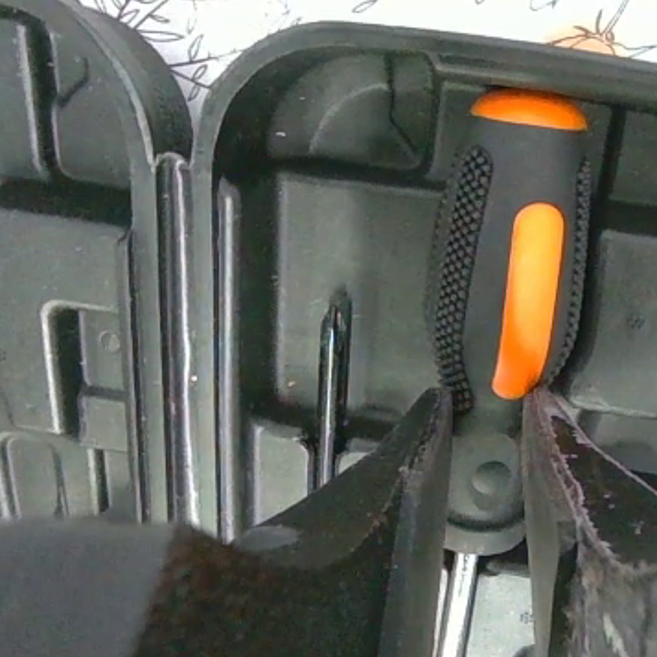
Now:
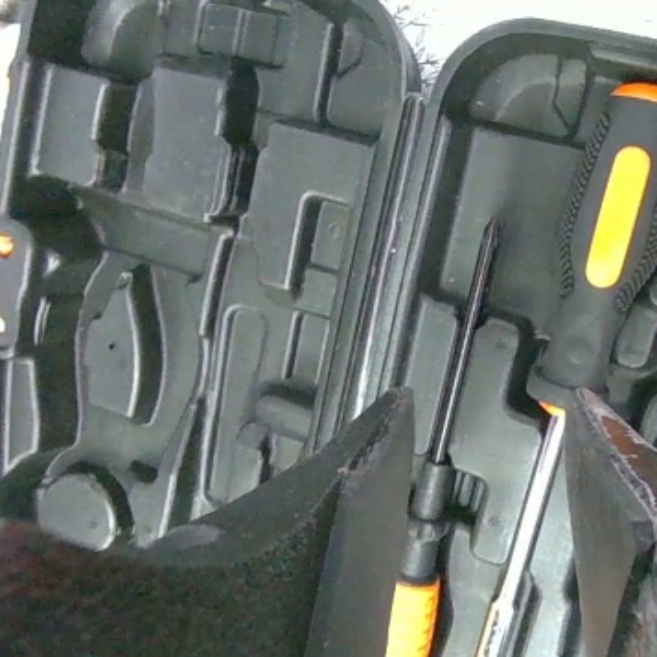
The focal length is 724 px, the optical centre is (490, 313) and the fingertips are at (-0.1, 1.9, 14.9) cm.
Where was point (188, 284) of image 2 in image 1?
out of view
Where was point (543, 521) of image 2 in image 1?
out of view
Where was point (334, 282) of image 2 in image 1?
[124, 415]
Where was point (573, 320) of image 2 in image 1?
[476, 442]
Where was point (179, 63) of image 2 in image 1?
out of view
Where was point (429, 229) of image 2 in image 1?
[241, 332]
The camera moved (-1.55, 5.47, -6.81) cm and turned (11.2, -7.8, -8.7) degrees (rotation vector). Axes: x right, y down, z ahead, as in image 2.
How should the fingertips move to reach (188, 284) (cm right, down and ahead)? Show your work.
Match in image 1: out of view, so can't triangulate
Estimated depth: about 26.5 cm
Right of the camera = (x - centre x) * depth / focal length = (188 - 490) * 26.5 / 724 = -11.1 cm
Down from the camera = (y - centre y) * depth / focal length = (284 - 313) * 26.5 / 724 = -1.1 cm
Offset = (right, down, depth) - fingertips = (-11.1, -1.1, 26.5) - (-0.1, 1.9, 14.9) = (-11.0, -3.0, 11.6) cm
Is that point where the fingertips would close? no
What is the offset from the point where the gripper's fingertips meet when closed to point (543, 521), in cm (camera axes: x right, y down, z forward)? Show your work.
Match in image 1: out of view, so can't triangulate
Estimated depth: about 22.8 cm
Right of the camera = (x - centre x) * depth / focal length = (543 - 490) * 22.8 / 724 = 1.7 cm
Down from the camera = (y - centre y) * depth / focal length = (521 - 313) * 22.8 / 724 = 6.6 cm
Offset = (right, down, depth) - fingertips = (1.7, 6.6, 22.8) - (-0.1, 1.9, 14.9) = (1.8, 4.7, 7.9) cm
Is that point where the fingertips would close? no
